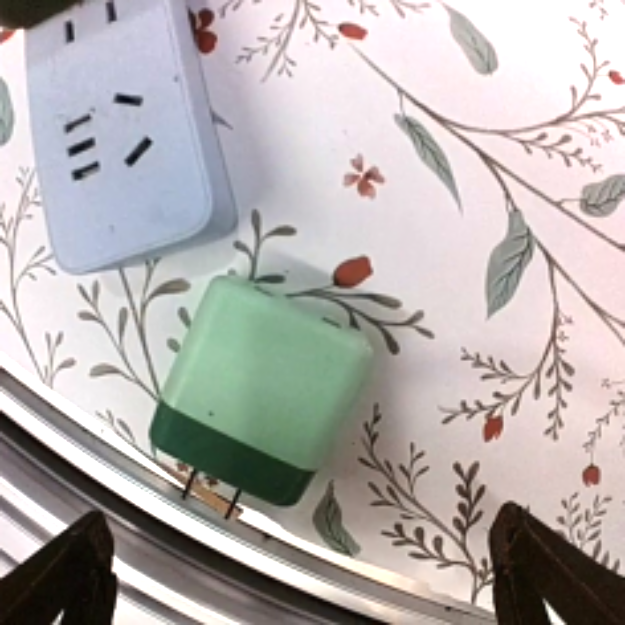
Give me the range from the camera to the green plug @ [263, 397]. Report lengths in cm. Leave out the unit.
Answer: 9
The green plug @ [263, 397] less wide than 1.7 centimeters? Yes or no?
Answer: No.
